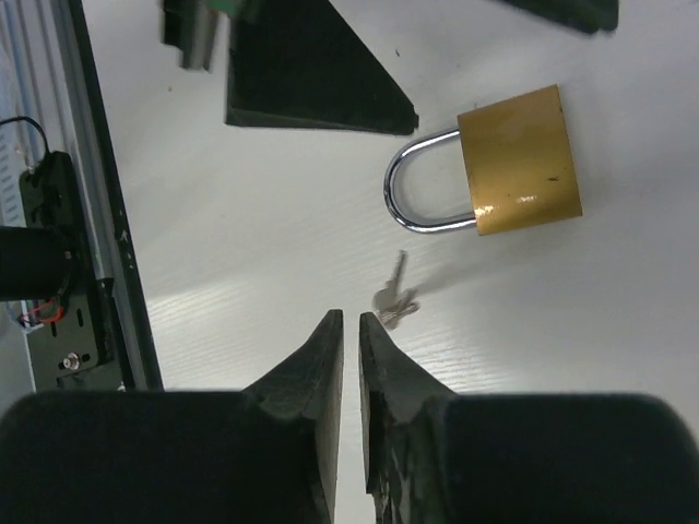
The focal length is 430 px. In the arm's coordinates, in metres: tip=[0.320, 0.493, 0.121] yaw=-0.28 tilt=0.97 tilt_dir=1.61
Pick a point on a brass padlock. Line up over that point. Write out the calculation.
Brass padlock: pixel (518, 157)
Going straight down, the gripper lands at: (431, 304)
Offset right in the picture ~ 0.049 m
Offset up in the picture ~ 0.075 m
Picture right, in the arm's axes = (cos(yaw), sin(yaw)) = (cos(-0.28), sin(-0.28)) = (0.961, -0.276)
Picture up, in the arm's axes = (-sin(yaw), cos(yaw)) = (0.276, 0.961)
Move = offset right * picture right + offset up * picture up = 0.049 * (0.961, -0.276) + 0.075 * (0.276, 0.961) = (0.068, 0.059) m
Goal = tip + move = (0.320, 0.493) + (0.068, 0.059) = (0.388, 0.552) m
Distance to move = sqrt(0.068**2 + 0.059**2) = 0.090 m
Lined up before moving (within 0.02 m)? 0.090 >= 0.02, so no
